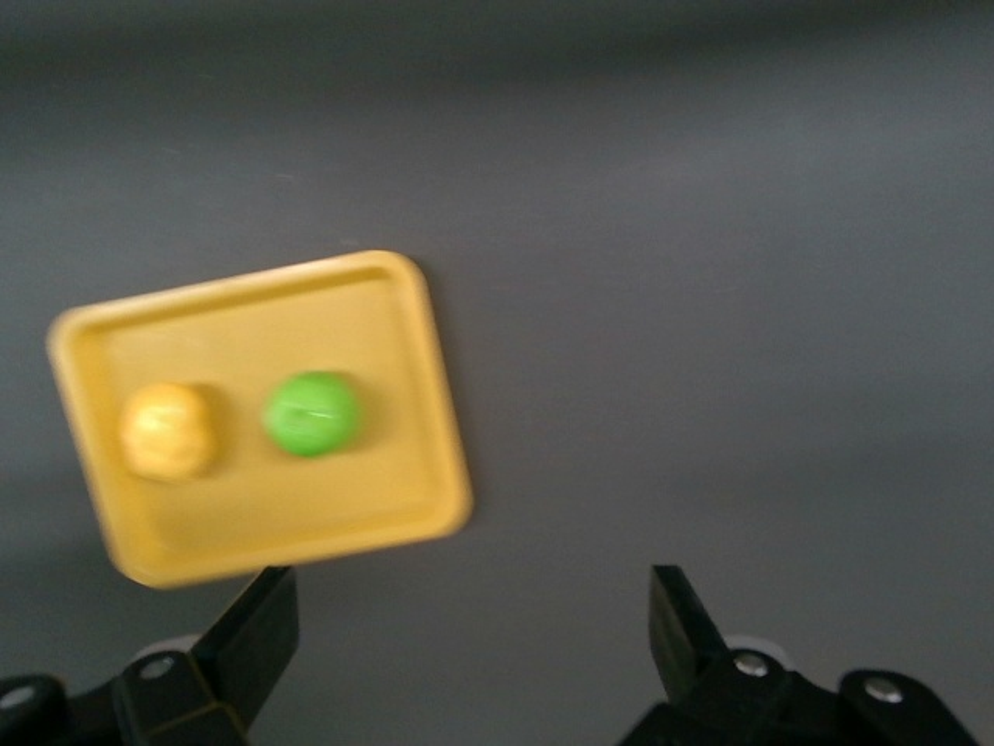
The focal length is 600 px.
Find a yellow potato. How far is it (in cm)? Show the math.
Position in the image: (166, 431)
Edge pixels: (168, 384), (168, 481)
Size in pixels = 481 - 384 = 97 px
True size ~ 8.5 cm
Depth = focal length * true size / size in pixels = 600 * 8.5 / 97 = 52.6 cm
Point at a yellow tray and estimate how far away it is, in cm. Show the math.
Position in the image: (350, 314)
Edge pixels: (81, 456), (447, 385)
Size in pixels = sqrt((447 - 81)**2 + (456 - 385)**2) = 373 px
True size ~ 33.5 cm
Depth = focal length * true size / size in pixels = 600 * 33.5 / 373 = 53.9 cm
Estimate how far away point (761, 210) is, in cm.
54.3
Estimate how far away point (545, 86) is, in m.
0.524
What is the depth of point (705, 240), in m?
0.545
